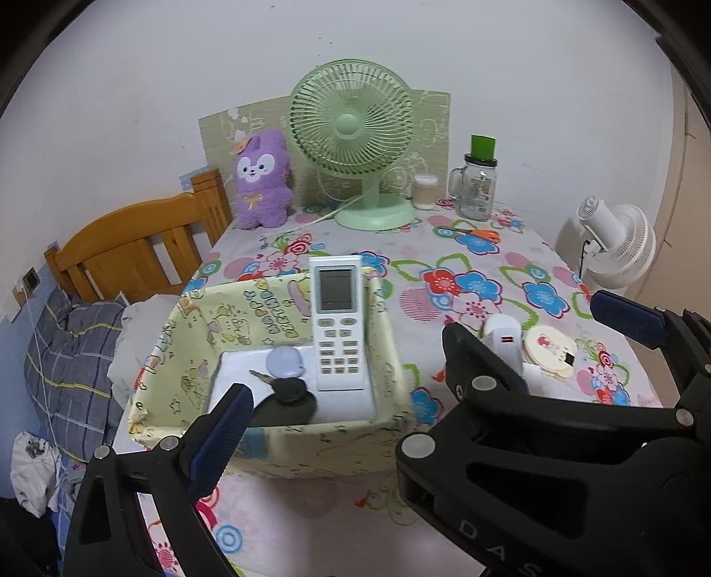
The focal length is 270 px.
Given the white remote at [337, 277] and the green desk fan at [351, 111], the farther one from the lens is the green desk fan.
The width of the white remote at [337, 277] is 44 mm.
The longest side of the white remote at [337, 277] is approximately 120 mm.
